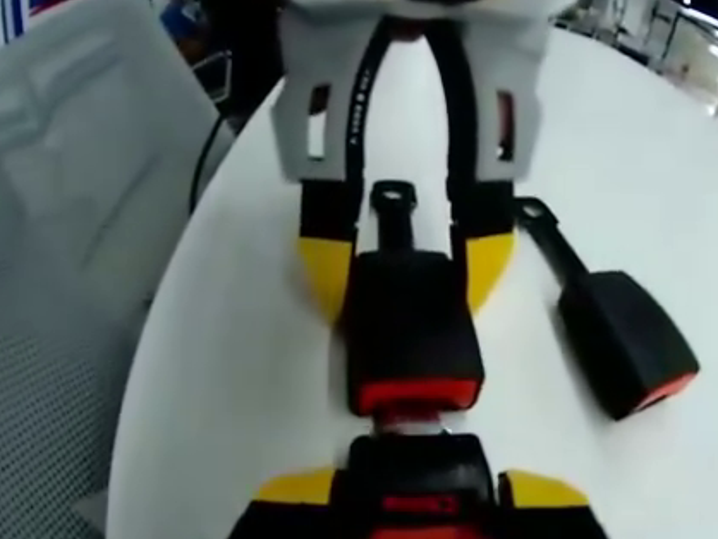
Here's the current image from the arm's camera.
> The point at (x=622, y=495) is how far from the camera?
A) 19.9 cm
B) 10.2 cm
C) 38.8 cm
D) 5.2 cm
B
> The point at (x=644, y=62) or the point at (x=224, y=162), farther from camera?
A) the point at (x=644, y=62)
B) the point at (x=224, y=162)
A
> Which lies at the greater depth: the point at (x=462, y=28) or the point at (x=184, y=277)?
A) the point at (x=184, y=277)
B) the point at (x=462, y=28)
A
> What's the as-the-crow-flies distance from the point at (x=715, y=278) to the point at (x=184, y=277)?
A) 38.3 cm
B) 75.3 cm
A
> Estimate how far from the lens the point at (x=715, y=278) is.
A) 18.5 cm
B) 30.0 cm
A
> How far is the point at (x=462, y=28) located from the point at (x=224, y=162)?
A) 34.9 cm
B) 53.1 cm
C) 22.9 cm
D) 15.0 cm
C
